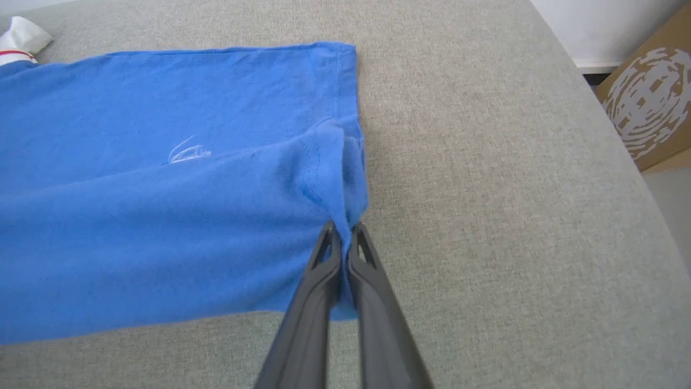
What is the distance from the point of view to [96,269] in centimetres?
14.6

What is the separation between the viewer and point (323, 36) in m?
0.246

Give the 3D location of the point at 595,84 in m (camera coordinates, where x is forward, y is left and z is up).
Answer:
(0.672, -0.667, 0.290)

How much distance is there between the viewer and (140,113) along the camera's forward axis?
0.205 m

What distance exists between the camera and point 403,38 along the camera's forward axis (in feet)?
0.812

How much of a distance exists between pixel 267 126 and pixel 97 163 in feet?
0.404

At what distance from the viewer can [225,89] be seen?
21.5 centimetres

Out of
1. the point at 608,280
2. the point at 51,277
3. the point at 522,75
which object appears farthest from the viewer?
the point at 522,75

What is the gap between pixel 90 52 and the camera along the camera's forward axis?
246 mm

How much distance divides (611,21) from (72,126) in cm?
90.4

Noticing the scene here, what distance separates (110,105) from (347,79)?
0.635 feet

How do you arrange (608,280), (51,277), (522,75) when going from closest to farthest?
(51,277) < (608,280) < (522,75)

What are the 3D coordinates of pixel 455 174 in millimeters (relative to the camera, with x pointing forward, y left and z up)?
(192, -81, 14)

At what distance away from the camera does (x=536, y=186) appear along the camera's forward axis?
193mm

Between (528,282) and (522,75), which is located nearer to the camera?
(528,282)

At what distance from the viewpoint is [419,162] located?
0.637ft

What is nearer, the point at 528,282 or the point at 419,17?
the point at 528,282

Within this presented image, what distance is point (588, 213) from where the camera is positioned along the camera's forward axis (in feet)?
0.619

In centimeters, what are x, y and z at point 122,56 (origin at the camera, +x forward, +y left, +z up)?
(22.7, 19.6, 12.1)

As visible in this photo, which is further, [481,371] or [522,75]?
[522,75]

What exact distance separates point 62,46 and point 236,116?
0.762ft

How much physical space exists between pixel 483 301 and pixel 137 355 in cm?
21.6

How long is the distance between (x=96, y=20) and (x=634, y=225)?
0.538m
